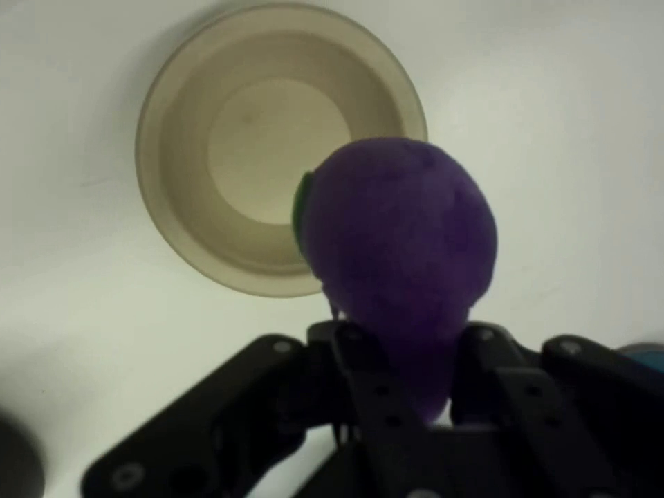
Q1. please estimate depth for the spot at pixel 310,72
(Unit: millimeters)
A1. 287 mm, roughly.

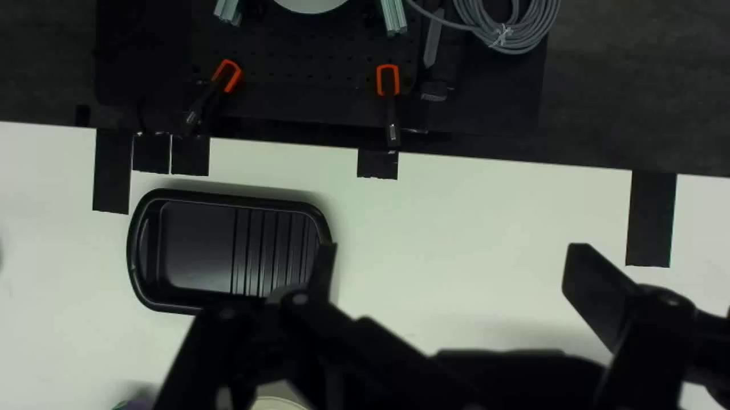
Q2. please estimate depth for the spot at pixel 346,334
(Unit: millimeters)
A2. 94 mm, roughly.

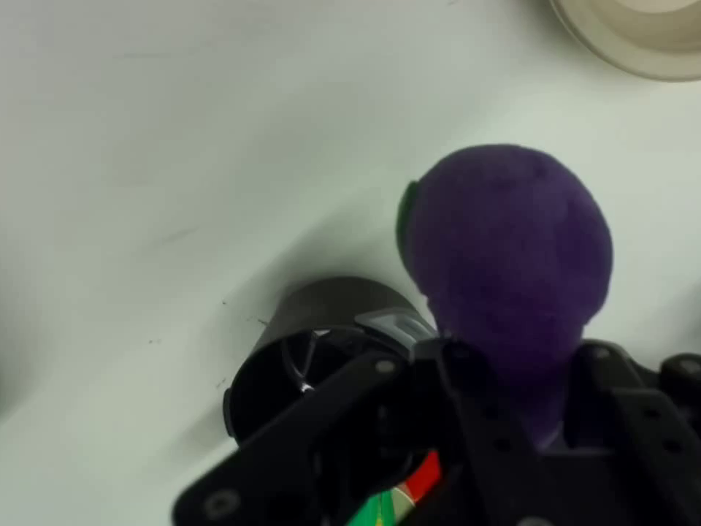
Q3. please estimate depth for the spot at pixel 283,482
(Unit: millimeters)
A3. 89 mm, roughly.

